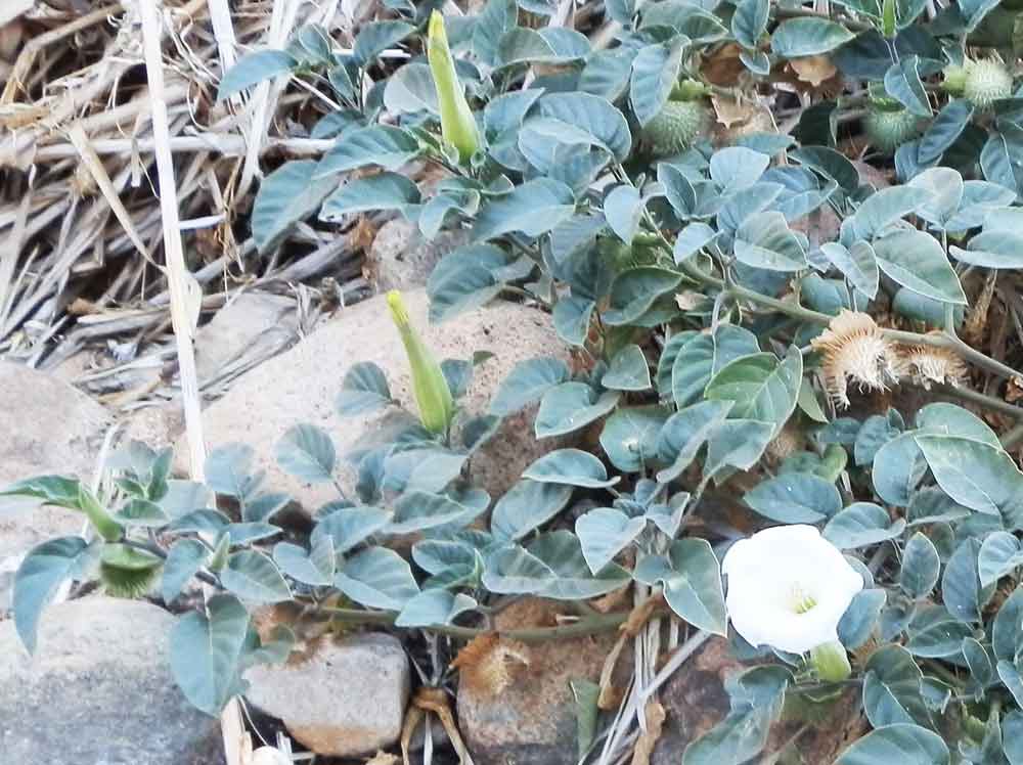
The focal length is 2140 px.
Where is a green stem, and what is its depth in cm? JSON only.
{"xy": [512, 634], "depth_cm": 135.6}
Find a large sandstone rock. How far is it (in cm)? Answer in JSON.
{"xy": [382, 346], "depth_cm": 151.1}
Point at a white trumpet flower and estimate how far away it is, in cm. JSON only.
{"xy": [791, 594], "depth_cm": 118.3}
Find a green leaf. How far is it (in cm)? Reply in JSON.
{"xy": [210, 653], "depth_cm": 123.5}
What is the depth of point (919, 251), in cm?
131.2
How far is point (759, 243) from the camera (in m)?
1.32
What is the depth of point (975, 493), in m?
1.24
